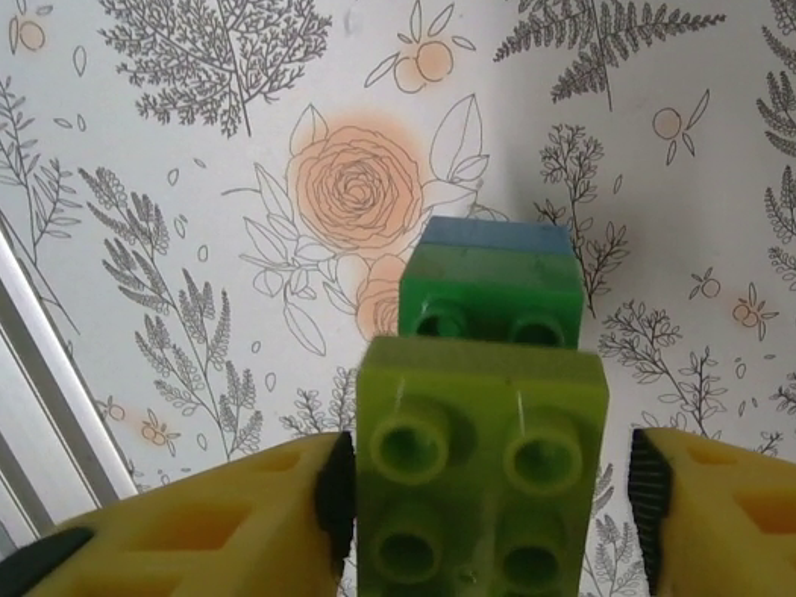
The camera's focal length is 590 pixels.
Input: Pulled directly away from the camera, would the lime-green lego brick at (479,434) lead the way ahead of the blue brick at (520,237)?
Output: No.
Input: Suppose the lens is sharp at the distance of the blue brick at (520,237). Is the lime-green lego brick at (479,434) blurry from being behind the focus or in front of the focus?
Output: In front of the focus.
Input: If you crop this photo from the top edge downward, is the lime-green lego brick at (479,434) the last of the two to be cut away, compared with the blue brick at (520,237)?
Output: Yes.
